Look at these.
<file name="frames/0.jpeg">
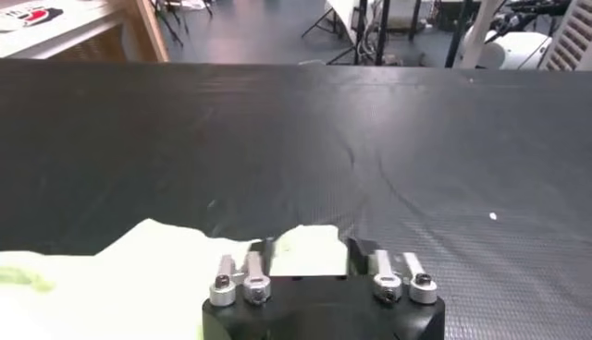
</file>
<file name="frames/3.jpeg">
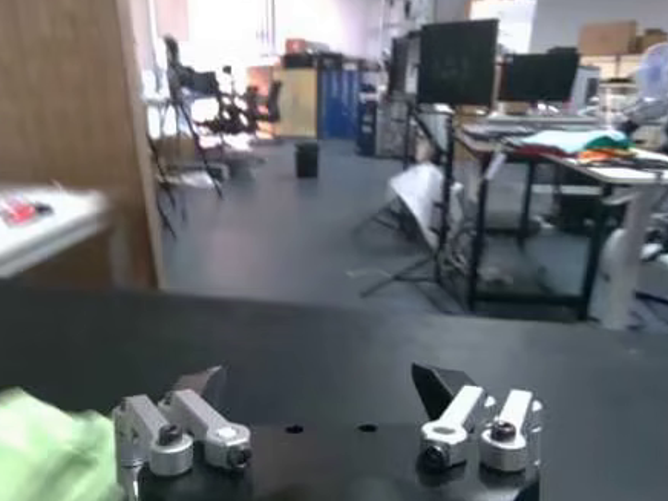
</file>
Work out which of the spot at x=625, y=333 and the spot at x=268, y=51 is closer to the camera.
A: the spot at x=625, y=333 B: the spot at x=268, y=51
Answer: A
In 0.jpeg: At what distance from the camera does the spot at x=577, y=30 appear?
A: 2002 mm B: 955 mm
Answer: B
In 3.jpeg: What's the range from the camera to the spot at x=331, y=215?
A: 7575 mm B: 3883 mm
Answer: B
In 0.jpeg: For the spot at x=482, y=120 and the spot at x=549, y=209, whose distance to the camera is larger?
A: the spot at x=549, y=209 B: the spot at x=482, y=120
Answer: B
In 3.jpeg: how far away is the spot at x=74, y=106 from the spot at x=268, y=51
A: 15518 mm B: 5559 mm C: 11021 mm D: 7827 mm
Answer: B
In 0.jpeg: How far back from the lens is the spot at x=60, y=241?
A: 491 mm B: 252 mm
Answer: B
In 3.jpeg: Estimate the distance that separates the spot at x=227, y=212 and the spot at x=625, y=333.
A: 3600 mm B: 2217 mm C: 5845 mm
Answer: A
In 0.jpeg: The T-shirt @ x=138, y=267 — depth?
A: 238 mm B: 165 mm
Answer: A
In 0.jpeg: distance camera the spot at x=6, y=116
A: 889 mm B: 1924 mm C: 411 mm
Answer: C
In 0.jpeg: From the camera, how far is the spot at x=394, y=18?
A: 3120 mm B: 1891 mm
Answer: A
